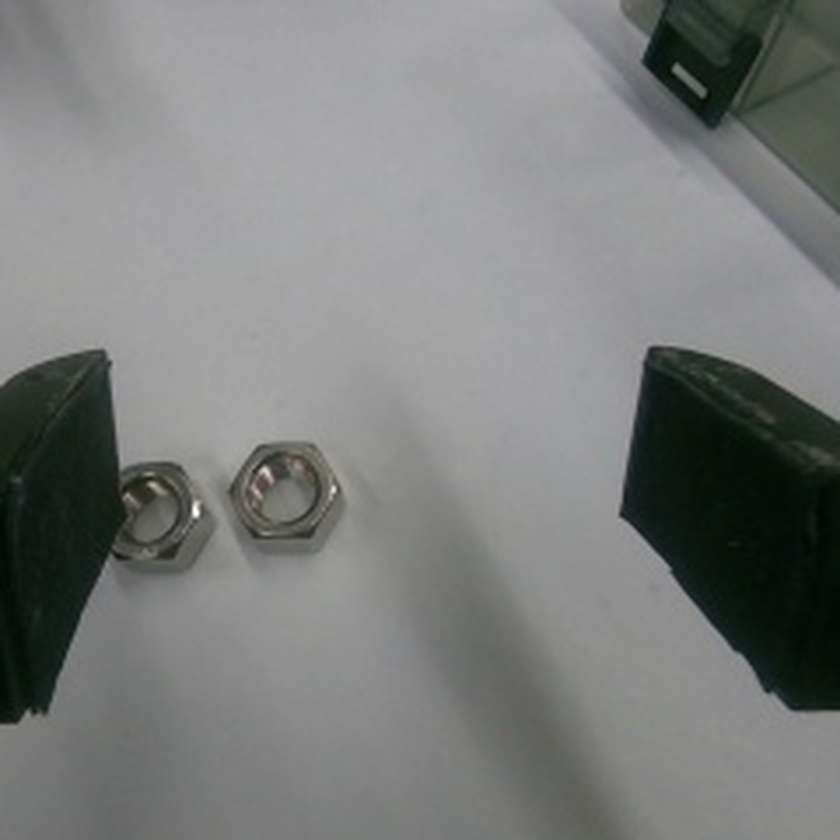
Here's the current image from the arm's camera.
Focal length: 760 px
[request] the nut @ (281, 463), width
A rough figure will do.
[reply] Around 2 cm.
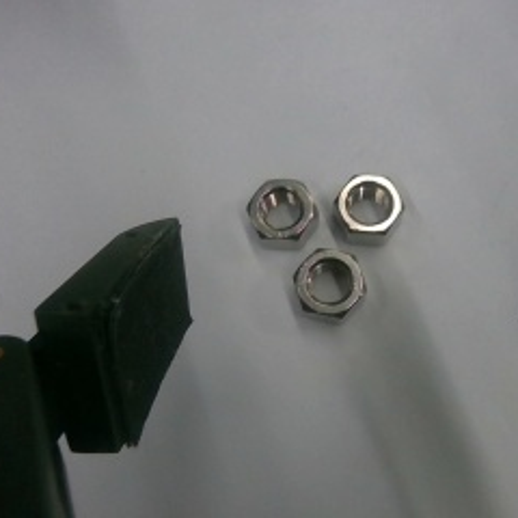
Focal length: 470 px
[request] the steel nut @ (370, 201), width
A rough figure will do.
[reply] Around 2 cm.
